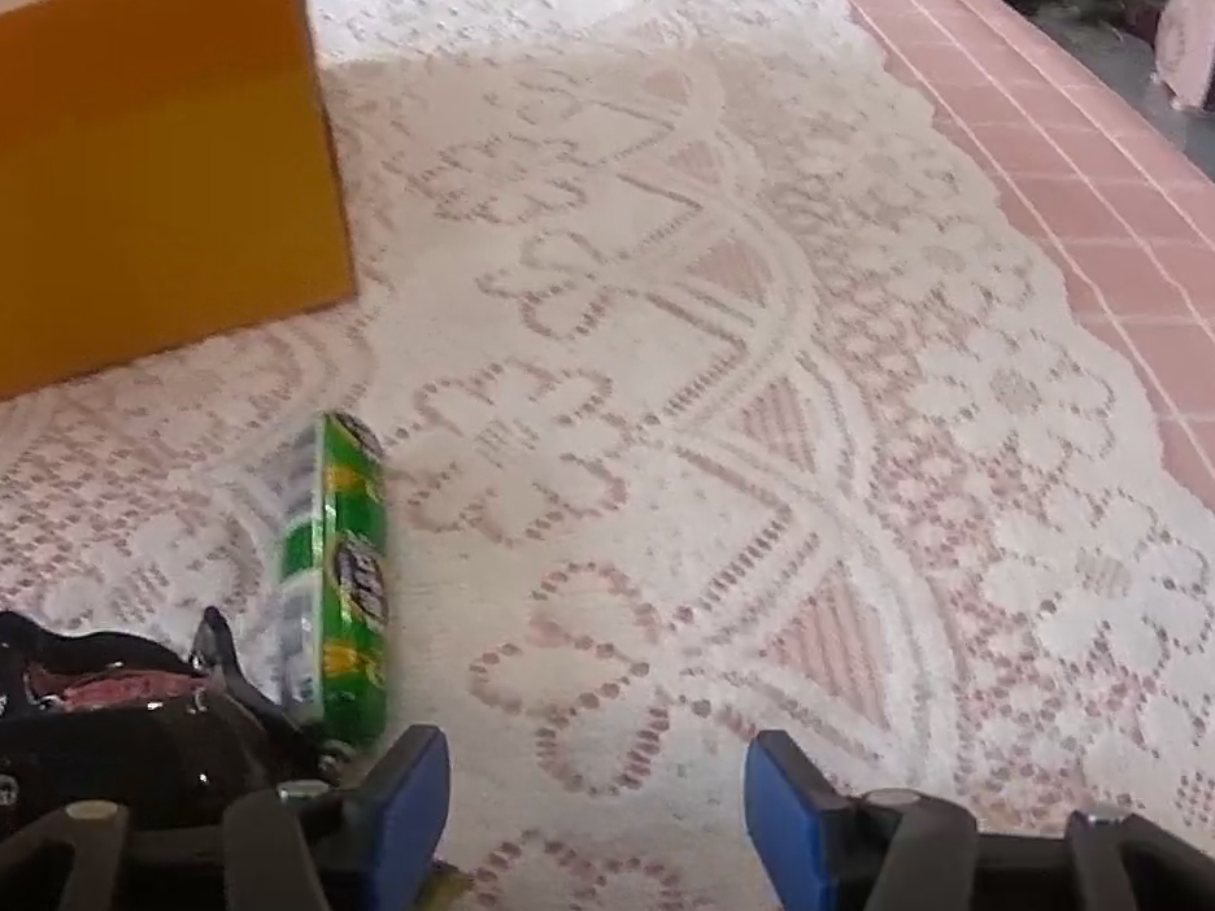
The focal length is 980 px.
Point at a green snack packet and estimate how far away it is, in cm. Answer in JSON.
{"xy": [336, 597], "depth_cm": 18.7}
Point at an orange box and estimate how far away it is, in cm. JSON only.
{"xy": [40, 152], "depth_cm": 21.3}
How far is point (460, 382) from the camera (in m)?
0.26
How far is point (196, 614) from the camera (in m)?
0.21
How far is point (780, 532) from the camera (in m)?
0.23
